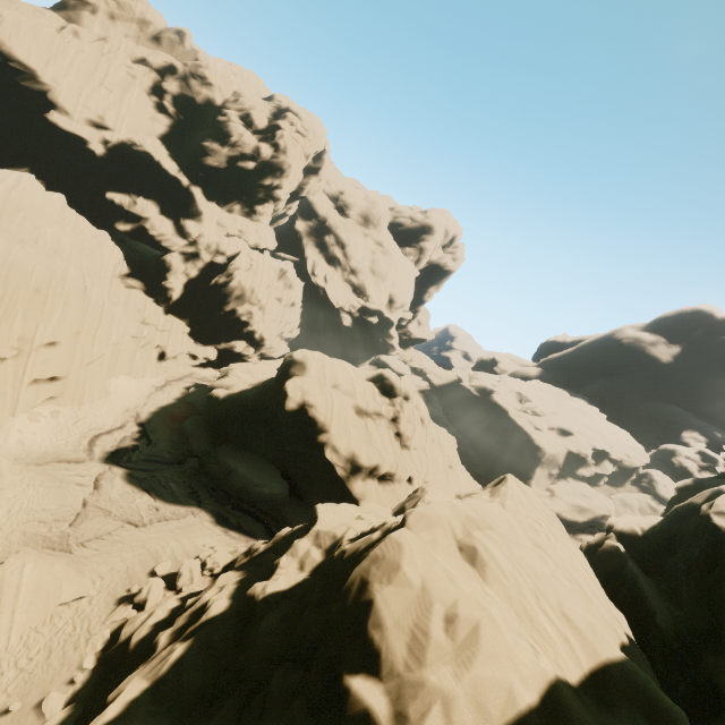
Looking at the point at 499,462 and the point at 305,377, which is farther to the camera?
the point at 499,462

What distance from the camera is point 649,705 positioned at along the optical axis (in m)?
8.05

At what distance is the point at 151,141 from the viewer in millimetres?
42656

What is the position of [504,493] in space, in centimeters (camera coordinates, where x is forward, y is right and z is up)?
(1641, 643, -592)

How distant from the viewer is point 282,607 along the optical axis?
11.5 metres

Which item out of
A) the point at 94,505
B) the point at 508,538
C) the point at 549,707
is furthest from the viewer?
the point at 94,505

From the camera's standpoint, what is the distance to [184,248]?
43062mm

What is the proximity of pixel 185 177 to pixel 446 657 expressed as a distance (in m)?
51.6

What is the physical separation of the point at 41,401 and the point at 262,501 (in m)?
16.9

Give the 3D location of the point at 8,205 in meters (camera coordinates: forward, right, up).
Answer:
(28.50, -27.83, 12.34)

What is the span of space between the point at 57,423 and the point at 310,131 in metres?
46.5

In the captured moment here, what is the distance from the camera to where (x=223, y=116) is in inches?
1841

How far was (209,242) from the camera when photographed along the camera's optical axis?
44156 mm

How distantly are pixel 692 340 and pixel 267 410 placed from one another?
91025 millimetres

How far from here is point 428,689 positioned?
7.38 meters

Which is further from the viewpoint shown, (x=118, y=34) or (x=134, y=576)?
(x=118, y=34)

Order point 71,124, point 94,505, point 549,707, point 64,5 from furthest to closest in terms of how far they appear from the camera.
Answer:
1. point 64,5
2. point 71,124
3. point 94,505
4. point 549,707

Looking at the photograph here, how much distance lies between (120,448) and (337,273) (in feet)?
159

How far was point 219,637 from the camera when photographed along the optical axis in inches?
471

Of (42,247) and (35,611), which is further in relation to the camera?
(42,247)

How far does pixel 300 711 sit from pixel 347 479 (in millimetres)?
16677

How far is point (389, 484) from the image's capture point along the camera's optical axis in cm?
2702

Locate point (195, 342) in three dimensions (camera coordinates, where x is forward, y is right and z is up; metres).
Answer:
(47.41, -21.85, 2.59)
